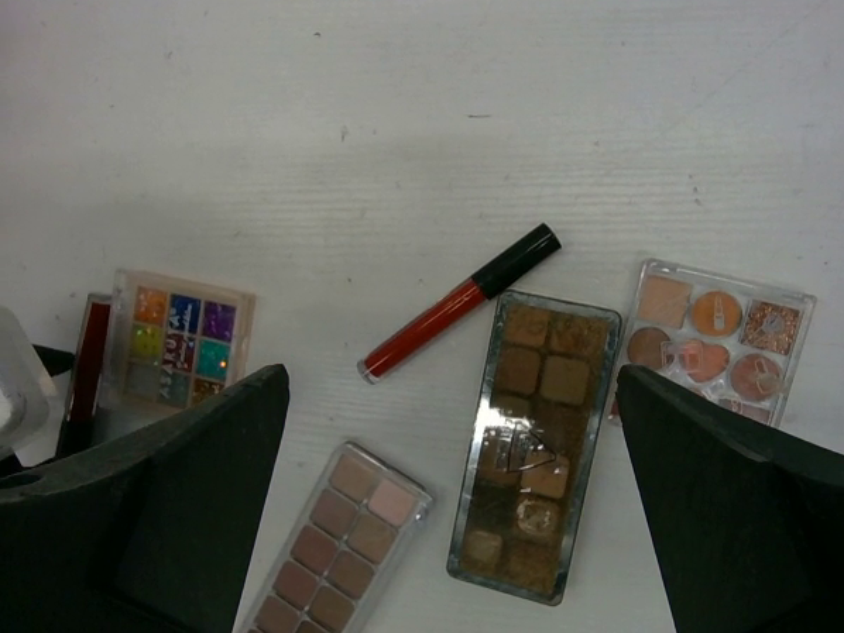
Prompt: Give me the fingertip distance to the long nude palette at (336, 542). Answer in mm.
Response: About 153mm.

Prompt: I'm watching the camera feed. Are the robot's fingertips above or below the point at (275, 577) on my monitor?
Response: Above.

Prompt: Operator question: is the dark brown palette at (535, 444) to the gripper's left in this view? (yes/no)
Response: No.

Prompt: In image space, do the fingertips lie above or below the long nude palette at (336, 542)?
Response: Above.

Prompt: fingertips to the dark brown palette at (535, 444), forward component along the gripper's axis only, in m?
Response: About 0.030m.

